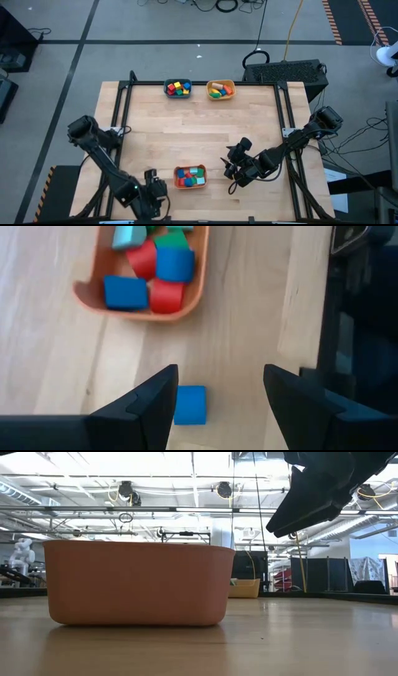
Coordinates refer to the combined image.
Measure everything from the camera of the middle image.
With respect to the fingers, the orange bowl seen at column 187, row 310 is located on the left.
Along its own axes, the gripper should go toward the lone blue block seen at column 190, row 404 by 20 mm left and 66 mm down.
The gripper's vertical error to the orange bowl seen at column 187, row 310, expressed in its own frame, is 22 mm up.
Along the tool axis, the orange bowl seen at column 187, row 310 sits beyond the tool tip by 65 mm.
